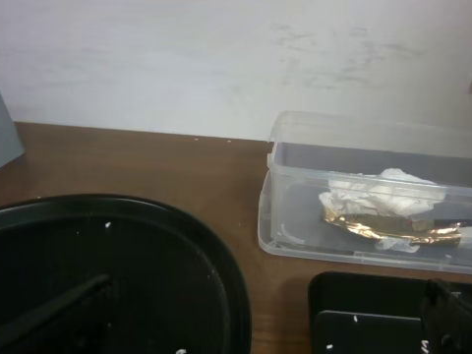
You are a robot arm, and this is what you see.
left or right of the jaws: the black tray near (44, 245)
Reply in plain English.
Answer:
The answer is left.
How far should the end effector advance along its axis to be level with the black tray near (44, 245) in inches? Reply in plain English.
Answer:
The black tray near (44, 245): 8.2 inches.
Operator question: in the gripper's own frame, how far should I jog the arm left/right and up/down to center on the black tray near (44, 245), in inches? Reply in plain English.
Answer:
Shift 9.6 inches to the left and 5.6 inches down.
